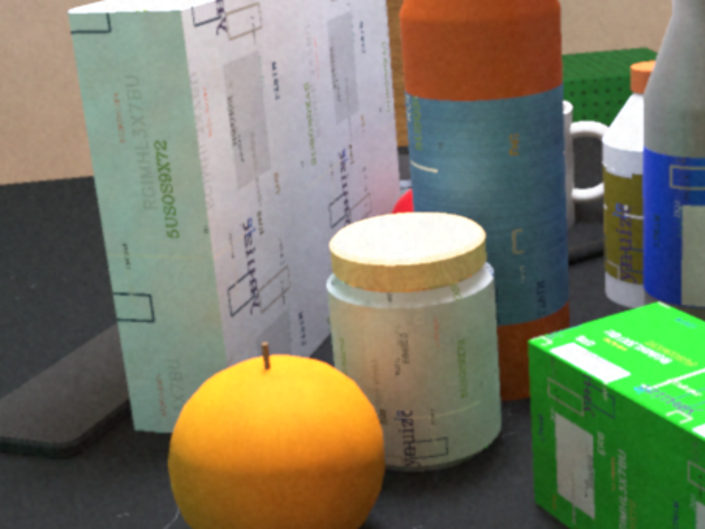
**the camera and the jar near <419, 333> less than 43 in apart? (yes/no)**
Yes

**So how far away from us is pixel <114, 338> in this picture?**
26.8 in

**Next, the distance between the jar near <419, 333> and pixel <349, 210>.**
8.7 in

